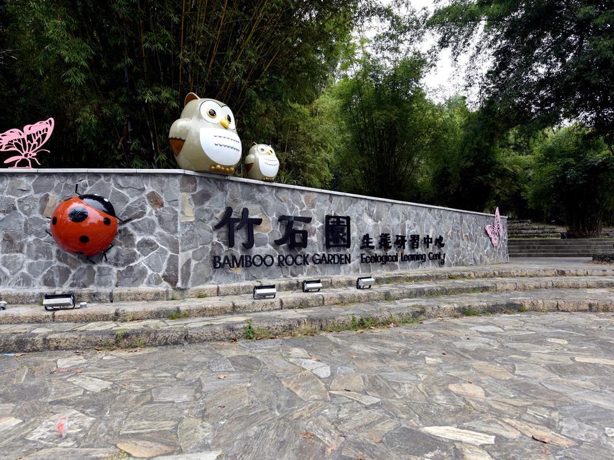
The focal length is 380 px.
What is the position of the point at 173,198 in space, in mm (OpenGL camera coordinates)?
(-1831, 435, -5140)

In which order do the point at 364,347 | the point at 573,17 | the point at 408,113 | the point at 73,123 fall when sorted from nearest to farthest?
the point at 364,347 → the point at 73,123 → the point at 573,17 → the point at 408,113

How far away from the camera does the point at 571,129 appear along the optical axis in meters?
13.7

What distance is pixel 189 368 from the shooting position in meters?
3.01

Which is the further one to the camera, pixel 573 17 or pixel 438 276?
pixel 573 17

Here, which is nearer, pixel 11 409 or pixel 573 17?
pixel 11 409

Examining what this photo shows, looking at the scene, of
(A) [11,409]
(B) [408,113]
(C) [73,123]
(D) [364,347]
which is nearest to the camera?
(A) [11,409]

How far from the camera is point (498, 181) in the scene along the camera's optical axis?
1553 cm

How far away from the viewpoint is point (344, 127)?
13.1m

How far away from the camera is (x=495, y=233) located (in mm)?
11787

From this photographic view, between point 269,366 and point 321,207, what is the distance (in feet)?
13.7

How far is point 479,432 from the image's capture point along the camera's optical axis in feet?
6.76

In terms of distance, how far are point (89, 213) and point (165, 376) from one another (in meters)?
2.70

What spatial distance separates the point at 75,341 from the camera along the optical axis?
3476 mm

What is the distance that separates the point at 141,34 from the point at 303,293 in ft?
14.5

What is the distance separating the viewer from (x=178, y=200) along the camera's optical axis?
5154 millimetres

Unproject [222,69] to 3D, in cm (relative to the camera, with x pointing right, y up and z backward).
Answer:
(-136, 257, -602)

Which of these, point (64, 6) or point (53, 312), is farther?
point (64, 6)

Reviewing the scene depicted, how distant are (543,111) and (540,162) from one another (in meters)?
8.67

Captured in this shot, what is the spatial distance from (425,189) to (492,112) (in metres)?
4.55

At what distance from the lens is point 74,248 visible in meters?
4.60

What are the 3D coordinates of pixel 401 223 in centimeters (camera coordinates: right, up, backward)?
(208, 14, -840)

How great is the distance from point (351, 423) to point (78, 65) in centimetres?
597
